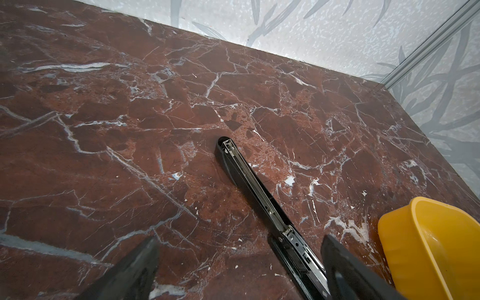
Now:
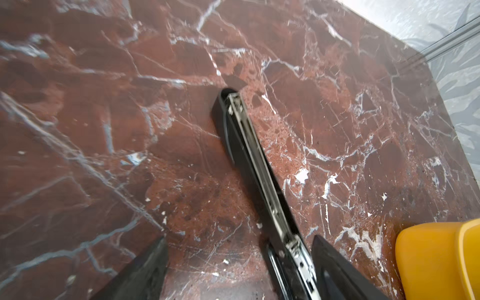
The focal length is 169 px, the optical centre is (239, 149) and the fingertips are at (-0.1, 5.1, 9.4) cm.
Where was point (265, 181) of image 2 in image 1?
[259, 192]
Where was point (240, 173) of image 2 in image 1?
[240, 188]
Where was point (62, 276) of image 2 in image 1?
[141, 245]
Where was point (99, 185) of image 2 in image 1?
[157, 192]
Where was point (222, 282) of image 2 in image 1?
[239, 254]
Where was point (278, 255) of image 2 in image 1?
[278, 240]
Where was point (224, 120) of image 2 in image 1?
[223, 156]
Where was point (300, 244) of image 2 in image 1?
[293, 230]
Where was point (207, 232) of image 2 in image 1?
[225, 220]
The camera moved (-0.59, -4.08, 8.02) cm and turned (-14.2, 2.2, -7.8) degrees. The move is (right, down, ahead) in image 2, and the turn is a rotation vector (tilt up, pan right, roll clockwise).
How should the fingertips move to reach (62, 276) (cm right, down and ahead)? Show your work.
Match in image 1: (141, 245)
Lens distortion: small
With the camera's turn undone = (141, 245) rotated by (14.2, -2.2, 7.8) degrees = (133, 184)
Disparity in y = 184 - 276 = -92 px
Pixels from centre = 184 - 149 = 35 px
Depth = (focal length × move down - pixels from centre × move ahead) / disparity = (169 × (-4.08) - 35 × 8.02) / (-92) = (-689.52 - 280.7) / (-92) = -970.22 / (-92) = 10.5 cm
Right of the camera ≈ -11.0 cm
Down from the camera ≈ 7.4 cm
From the fingertips = (right, down, depth) - fingertips = (-11.0, 7.4, 10.5) - (-0.1, 5.1, 9.4) = (-10.9, 2.3, 1.1) cm
Between the fingers? no
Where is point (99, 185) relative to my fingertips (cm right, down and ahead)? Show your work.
Match in image 1: (157, 192)
Lens distortion: small
With the camera's turn undone = (157, 192) rotated by (14.2, -2.2, 7.8) degrees = (149, 138)
Disparity in x = 149 - 99 = 50 px
Pixels from centre = 149 - 239 = -90 px
Depth = (focal length × move right - pixels from centre × move ahead) / disparity = (169 × (-0.59) - (-90) × 8.02) / 50 = (-99.71 - (-721.8)) / 50 = 622.09 / 50 = 12.4 cm
Right of the camera = (x - centre x) × depth / focal length = (99 - 239) × 12.4 / 169 = -10.3 cm
Down from the camera = (y - centre y) × depth / focal length = (185 - 149) × 12.4 / 169 = 2.6 cm
From the fingertips = (right, down, depth) - fingertips = (-10.3, 2.6, 12.4) - (-0.1, 5.1, 9.4) = (-10.2, -2.5, 3.0) cm
Between the fingers? no
